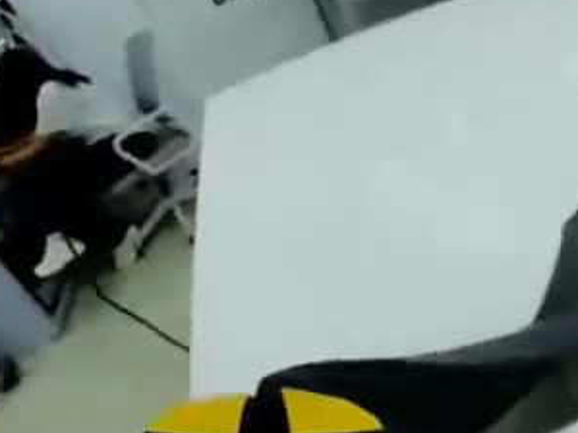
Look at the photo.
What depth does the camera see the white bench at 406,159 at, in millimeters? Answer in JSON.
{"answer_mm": 401}
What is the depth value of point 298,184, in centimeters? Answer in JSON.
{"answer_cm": 44.4}
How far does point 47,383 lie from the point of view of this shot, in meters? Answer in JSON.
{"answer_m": 1.456}
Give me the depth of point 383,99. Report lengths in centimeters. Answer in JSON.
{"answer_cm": 53.5}
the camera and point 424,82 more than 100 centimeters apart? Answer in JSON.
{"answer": false}
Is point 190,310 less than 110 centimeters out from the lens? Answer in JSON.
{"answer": false}
